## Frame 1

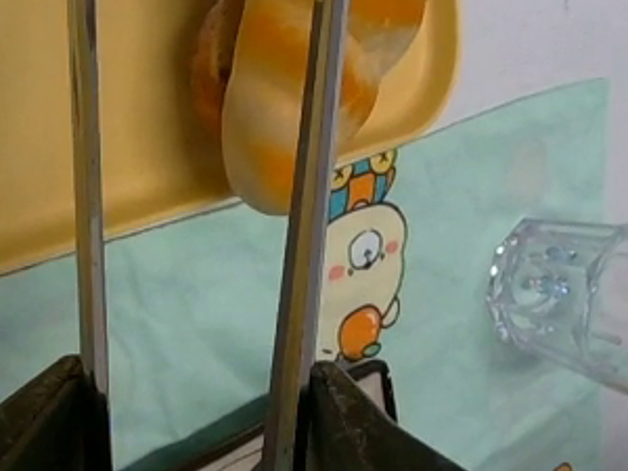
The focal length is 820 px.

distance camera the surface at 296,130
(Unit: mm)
229 millimeters.
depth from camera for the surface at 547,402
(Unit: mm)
466 millimeters.
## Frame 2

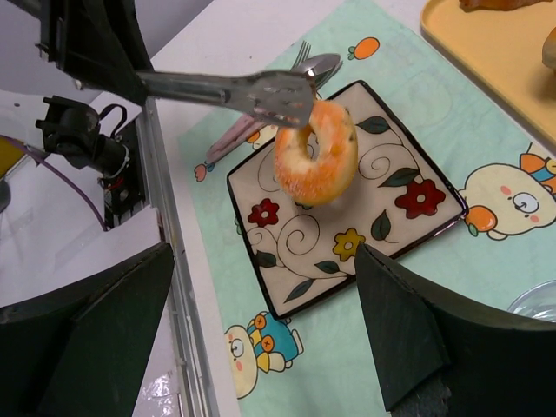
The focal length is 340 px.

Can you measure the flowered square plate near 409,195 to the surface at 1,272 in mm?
867 millimeters.
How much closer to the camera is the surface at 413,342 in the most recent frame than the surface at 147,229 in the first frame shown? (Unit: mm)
178 millimeters.
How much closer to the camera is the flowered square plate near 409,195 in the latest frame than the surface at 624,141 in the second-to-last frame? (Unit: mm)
149 millimeters.
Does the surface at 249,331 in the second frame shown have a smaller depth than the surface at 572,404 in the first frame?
Yep.
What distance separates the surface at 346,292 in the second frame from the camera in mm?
332 millimeters.
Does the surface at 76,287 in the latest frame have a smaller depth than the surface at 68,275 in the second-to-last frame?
Yep.
